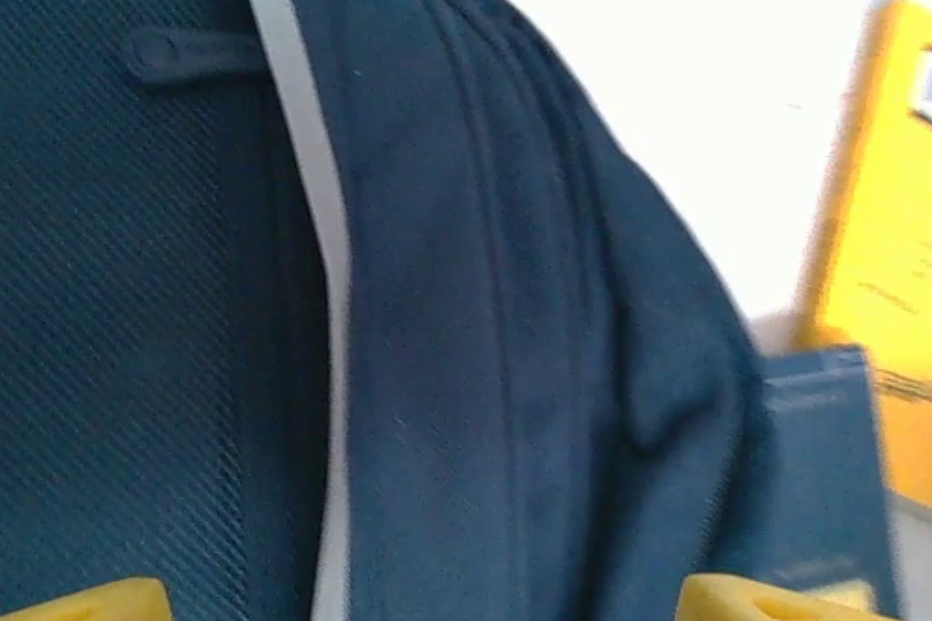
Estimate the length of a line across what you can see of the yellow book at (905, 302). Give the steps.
True span: about 21.6 cm
Opposite edges: (905, 0), (905, 496)
Span in the image = 496 - 0 = 496 px
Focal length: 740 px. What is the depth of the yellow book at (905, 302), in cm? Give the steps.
Distance from the camera = focal length * true span / span in the image = 740 * 21.6 / 496 = 32.2 cm
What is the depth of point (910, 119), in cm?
31.2
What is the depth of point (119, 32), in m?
0.144
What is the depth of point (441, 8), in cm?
17.6
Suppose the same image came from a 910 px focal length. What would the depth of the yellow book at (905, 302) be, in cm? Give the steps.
Distance from the camera = focal length * true span / span in the image = 910 * 21.6 / 496 = 39.6 cm
